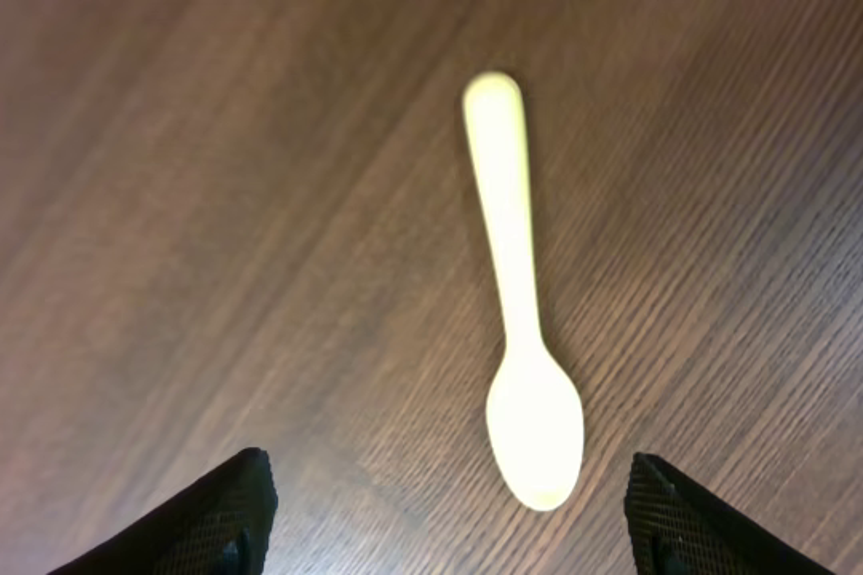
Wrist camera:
(1) Would a move to the left bring the gripper in line with the white spoon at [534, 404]?
[1] No
[2] Yes
Solution: [1]
(2) I need the approach-axis distance from the fingertips to the white spoon.
[1] 4.5 centimeters
[2] 27.7 centimeters
[3] 8.2 centimeters
[4] 15.1 centimeters
Solution: [3]
